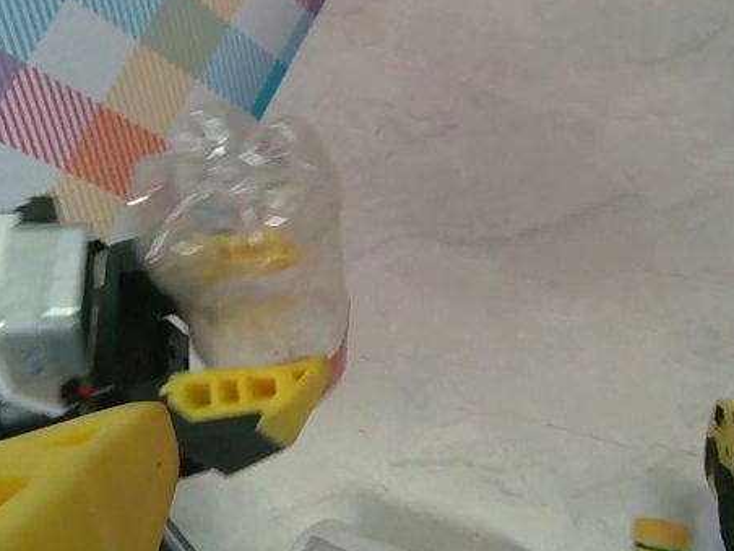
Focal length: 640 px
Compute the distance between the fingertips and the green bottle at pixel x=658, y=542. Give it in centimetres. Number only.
31.6
